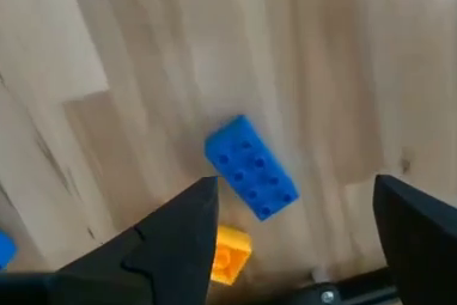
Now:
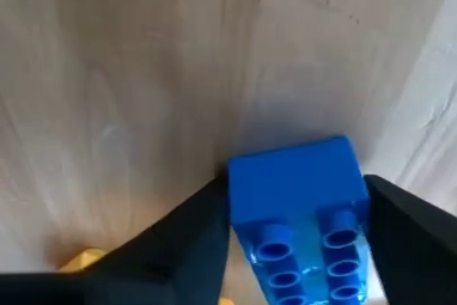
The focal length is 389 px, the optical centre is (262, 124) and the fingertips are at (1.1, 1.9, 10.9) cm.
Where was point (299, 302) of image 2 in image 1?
[255, 194]
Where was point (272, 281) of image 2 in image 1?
[233, 179]
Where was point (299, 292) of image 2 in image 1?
[251, 186]
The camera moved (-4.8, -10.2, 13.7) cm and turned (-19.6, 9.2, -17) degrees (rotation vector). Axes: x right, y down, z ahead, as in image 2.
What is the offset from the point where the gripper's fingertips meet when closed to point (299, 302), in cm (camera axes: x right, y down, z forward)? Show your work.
Same point in image 1: (255, 194)
Lens distortion: small
With the camera's turn undone = (255, 194) rotated by (19.6, -9.2, 17) degrees = (191, 47)
Disparity in y = 47 − 302 = -255 px
Pixels from centre = 47 − 124 = -77 px
Depth = (focal length × move down − pixels from centre × move ahead) / disparity = (389 × (-10.2) − (-77) × 13.7) / (-255) = (-3967.8 − (-1054.9)) / (-255) = -2912.9 / (-255) = 11.4 cm
Right of the camera = (x − centre x) × depth / focal length = (299 − 262) × 11.4 / 389 = 1.1 cm
Down from the camera = (y − centre y) × depth / focal length = (302 − 124) × 11.4 / 389 = 5.2 cm
Offset = (right, down, depth) − fingertips = (1.1, 5.2, 11.4) − (1.1, 1.9, 10.9) = (0.0, 3.3, 0.5) cm
Is that point where the fingertips would close? no
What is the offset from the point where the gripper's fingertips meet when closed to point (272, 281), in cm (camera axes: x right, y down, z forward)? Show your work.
Same point in image 1: (233, 179)
Lens distortion: small
With the camera's turn undone = (233, 179) rotated by (19.6, -9.2, 17) degrees = (173, 25)
Disparity in y = 25 − 281 = -256 px
Pixels from centre = 25 − 124 = -99 px
Depth = (focal length × move down − pixels from centre × move ahead) / disparity = (389 × (-10.2) − (-99) × 13.7) / (-256) = (-3967.8 − (-1356.3)) / (-256) = -2611.5 / (-256) = 10.2 cm
Right of the camera = (x − centre x) × depth / focal length = (272 − 262) × 10.2 / 389 = 0.3 cm
Down from the camera = (y − centre y) × depth / focal length = (281 − 124) × 10.2 / 389 = 4.1 cm
Offset = (right, down, depth) − fingertips = (0.3, 4.1, 10.2) − (1.1, 1.9, 10.9) = (-0.8, 2.2, -0.7) cm
Is that point where the fingertips would close? no
